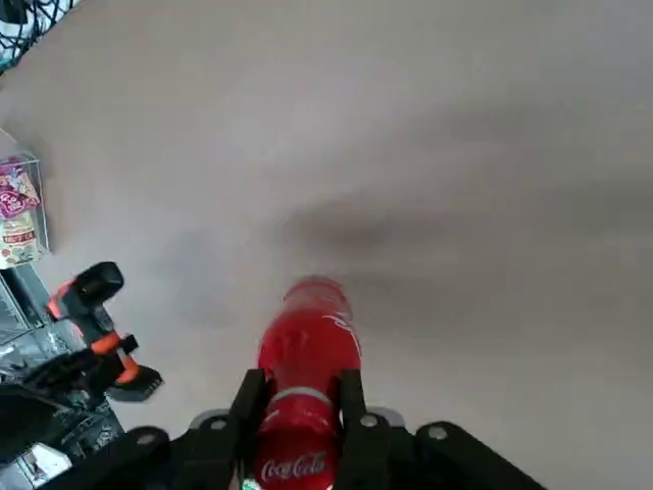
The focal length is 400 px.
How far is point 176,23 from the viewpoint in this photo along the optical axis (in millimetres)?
576

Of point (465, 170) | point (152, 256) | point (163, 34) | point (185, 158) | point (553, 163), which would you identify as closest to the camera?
point (553, 163)

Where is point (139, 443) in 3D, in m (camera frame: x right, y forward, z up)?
(-0.048, 0.100, -0.050)

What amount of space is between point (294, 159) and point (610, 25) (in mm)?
370

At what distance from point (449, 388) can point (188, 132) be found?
566 millimetres

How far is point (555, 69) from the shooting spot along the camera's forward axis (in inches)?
14.69

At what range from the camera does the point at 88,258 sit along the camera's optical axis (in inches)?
39.37

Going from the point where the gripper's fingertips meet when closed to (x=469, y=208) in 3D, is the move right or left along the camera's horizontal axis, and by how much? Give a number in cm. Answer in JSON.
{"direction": "right", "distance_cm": 17.6}

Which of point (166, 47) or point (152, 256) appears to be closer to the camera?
point (166, 47)

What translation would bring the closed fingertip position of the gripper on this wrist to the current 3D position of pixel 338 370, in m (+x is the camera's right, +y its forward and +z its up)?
(0.013, 0.001, 0.006)

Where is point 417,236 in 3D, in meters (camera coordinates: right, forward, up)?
(0.116, 0.510, 0.013)

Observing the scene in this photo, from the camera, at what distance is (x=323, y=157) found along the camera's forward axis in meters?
0.531

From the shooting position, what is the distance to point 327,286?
0.283 meters

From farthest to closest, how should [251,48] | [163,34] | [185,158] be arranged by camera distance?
[185,158] → [163,34] → [251,48]

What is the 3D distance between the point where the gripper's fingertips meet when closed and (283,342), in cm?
2.3

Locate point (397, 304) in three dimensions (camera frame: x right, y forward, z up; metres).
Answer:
(0.098, 0.558, -0.082)

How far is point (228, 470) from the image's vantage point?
0.084 m

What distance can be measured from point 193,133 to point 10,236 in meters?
0.652

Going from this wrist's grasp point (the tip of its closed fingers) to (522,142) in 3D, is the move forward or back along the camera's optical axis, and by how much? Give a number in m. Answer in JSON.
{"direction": "forward", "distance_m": 0.254}

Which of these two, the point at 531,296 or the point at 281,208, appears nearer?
the point at 531,296

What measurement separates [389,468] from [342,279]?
0.507m

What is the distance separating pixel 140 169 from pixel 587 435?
81.7 cm

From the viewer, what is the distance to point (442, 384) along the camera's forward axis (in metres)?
0.571

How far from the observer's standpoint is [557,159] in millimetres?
400

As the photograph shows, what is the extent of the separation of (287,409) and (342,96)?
0.436 meters

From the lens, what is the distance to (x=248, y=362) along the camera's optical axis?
2.605 feet

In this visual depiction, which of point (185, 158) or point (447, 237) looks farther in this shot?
point (185, 158)
